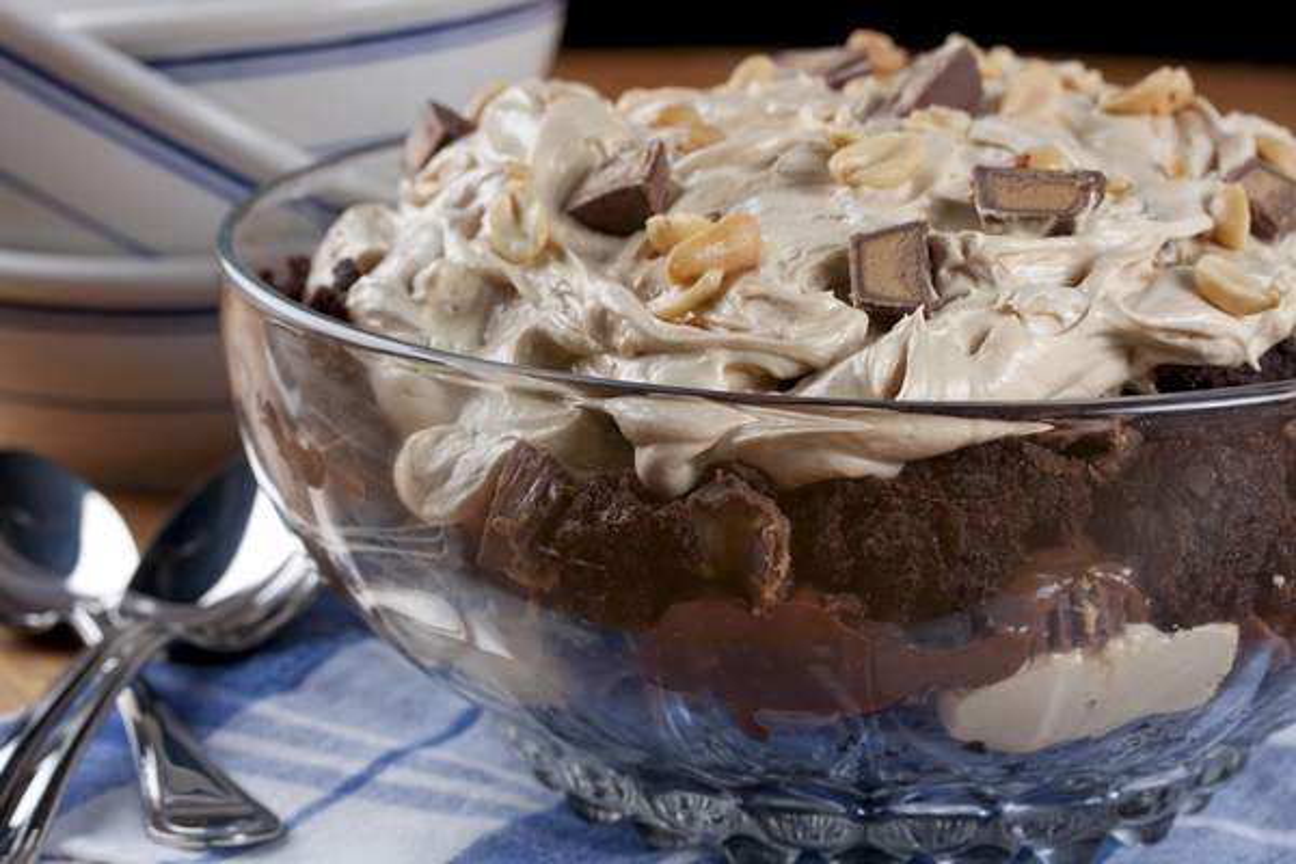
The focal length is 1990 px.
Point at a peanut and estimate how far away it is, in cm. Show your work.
Location: (878, 160)
Edge pixels: (828, 169), (925, 150)
Apparent size = √((925 - 828)² + (169 - 150)²) = 99 px
Physical size ≈ 1.7 cm
Distance from the camera = focal length × physical size / apparent size = 1990 × 1.7 / 99 = 34.2 cm
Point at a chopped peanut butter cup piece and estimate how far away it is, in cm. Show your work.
Location: (1035, 199)
Edge pixels: (977, 201), (1102, 195)
Apparent size = √((1102 - 977)² + (201 - 195)²) = 125 px
Physical size ≈ 2.1 cm
Distance from the camera = focal length × physical size / apparent size = 1990 × 2.1 / 125 = 33.4 cm
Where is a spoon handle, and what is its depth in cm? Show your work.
Location: (180, 770)
Edge pixels: (72, 616), (232, 845)
Apparent size = √((232 - 72)² + (845 - 616)²) = 279 px
Physical size ≈ 5.1 cm
Distance from the camera = focal length × physical size / apparent size = 1990 × 5.1 / 279 = 36.4 cm
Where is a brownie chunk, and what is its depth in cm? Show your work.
Location: (938, 528)
Edge pixels: (793, 562), (1089, 489)
Apparent size = √((1089 - 793)² + (562 - 489)²) = 305 px
Physical size ≈ 4.5 cm
Distance from the camera = focal length × physical size / apparent size = 1990 × 4.5 / 305 = 29.4 cm
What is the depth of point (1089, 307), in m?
0.321
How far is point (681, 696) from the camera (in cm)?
31.6
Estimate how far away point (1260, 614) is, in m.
0.308
